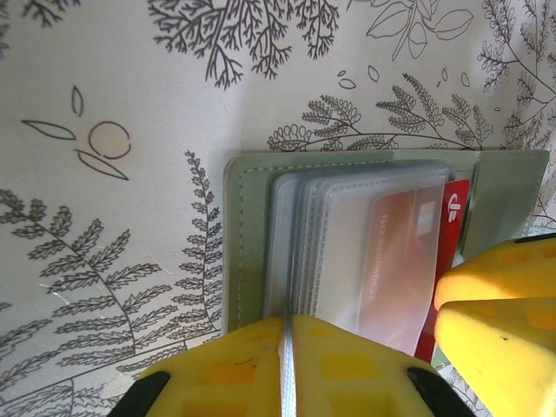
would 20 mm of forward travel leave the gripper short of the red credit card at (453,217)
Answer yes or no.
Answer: Yes.
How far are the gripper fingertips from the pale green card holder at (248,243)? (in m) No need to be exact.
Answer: 0.03 m.
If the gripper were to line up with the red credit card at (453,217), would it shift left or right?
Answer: Right.
